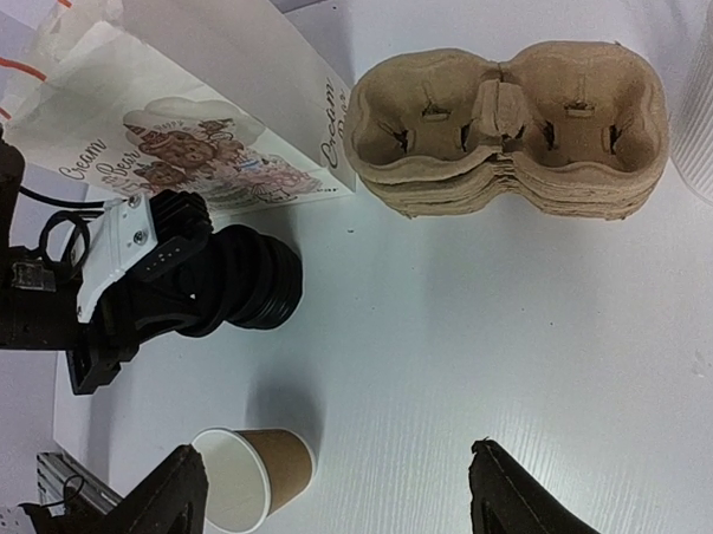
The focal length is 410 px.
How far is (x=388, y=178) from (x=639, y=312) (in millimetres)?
211

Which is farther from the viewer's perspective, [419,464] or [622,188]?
[419,464]

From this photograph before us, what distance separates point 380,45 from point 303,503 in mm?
476

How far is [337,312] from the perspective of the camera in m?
0.360

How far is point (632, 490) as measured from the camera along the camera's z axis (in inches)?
8.85

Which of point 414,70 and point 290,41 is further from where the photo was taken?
point 290,41

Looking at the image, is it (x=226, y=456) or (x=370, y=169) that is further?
(x=226, y=456)

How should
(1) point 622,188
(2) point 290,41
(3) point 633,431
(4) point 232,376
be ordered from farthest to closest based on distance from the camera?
(4) point 232,376 → (2) point 290,41 → (3) point 633,431 → (1) point 622,188

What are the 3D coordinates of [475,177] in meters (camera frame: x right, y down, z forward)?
(0.074, -0.055, 0.240)

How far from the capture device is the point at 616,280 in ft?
0.868

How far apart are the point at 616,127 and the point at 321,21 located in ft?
1.240

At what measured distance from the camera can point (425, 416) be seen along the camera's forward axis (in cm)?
30.8

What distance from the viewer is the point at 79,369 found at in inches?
8.09

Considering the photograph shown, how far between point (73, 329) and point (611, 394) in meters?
0.363

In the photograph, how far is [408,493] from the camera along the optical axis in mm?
299

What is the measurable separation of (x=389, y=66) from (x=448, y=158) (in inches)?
3.14

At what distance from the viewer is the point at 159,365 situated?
450 millimetres

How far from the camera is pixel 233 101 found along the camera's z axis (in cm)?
22.9

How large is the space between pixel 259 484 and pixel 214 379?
158 mm

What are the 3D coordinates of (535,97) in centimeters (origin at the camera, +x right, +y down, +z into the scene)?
(12.3, -11.5, 24.4)

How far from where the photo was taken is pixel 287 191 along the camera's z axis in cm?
37.0

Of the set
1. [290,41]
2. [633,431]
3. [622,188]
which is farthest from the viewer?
[290,41]

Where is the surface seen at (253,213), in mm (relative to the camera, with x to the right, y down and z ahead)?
(-110, -58, 425)
